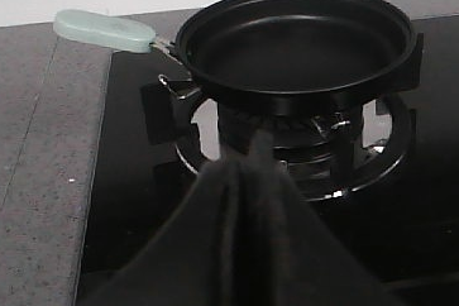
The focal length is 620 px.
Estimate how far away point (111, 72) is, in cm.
57.7
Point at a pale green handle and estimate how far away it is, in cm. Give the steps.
Location: (95, 29)
Endpoints: (55, 21), (151, 40)
Size in pixels = sqrt((151 - 55)**2 + (40 - 21)**2) = 98 px
Real size ~ 6.1 cm
Distance = focal length * real size / size in pixels = 620 * 6.1 / 98 = 38.6 cm
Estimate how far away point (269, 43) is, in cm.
48.0
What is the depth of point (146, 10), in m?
0.709
